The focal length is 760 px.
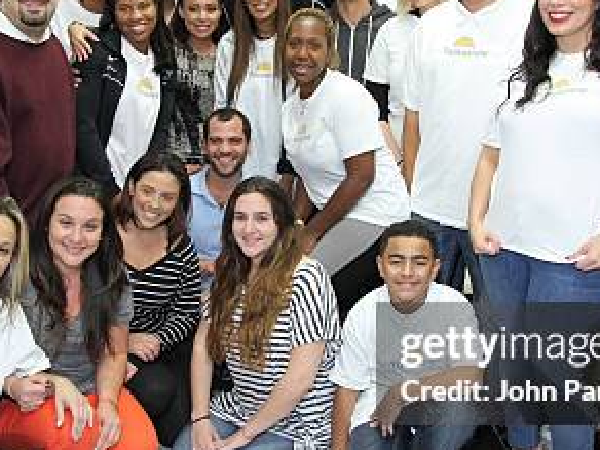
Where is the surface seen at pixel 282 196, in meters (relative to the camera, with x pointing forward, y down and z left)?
(2.25, -0.09, 0.05)

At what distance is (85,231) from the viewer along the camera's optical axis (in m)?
2.09

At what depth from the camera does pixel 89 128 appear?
255cm

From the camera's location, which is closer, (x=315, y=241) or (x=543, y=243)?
(x=543, y=243)

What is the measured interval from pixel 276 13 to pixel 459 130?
0.79 m

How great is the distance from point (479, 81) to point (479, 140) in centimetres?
18

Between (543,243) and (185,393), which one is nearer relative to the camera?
(543,243)

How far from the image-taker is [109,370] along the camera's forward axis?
7.52 feet

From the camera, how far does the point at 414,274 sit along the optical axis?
2.16 metres

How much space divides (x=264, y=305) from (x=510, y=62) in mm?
1017

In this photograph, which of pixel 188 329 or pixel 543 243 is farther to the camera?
pixel 188 329

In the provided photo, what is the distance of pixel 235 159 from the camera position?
2.64 meters

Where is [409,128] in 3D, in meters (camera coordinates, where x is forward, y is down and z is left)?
(2.63, -0.33, -0.38)

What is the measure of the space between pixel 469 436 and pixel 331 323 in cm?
60

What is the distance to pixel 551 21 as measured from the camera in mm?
1922

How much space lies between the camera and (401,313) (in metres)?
2.26

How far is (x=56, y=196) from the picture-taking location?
2.11 metres

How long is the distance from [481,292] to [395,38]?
1058 millimetres

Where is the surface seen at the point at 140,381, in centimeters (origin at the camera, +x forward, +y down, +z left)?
(251, 52, 54)

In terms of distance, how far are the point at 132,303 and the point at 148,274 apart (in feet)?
0.36

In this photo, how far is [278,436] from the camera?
2328mm
